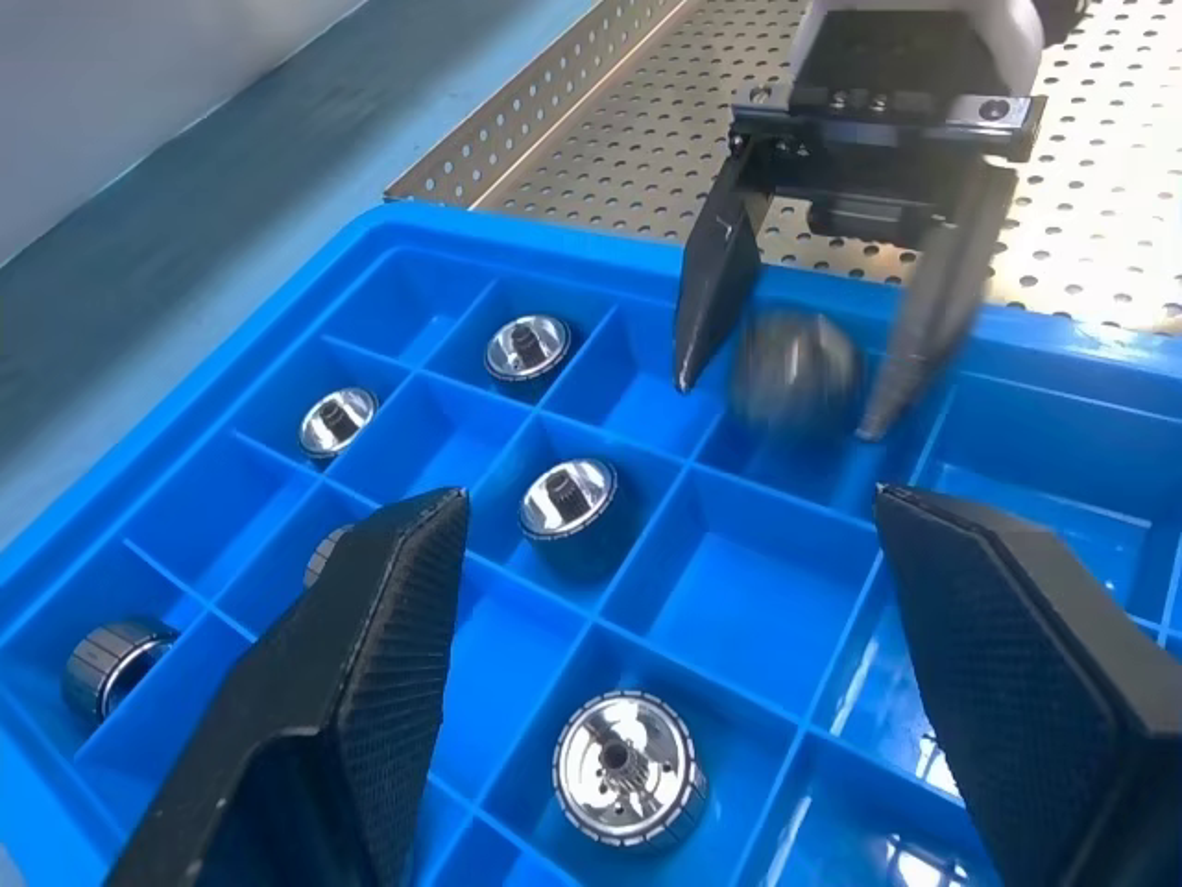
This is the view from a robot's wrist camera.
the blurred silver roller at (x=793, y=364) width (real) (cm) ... 4
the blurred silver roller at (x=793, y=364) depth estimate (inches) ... 8
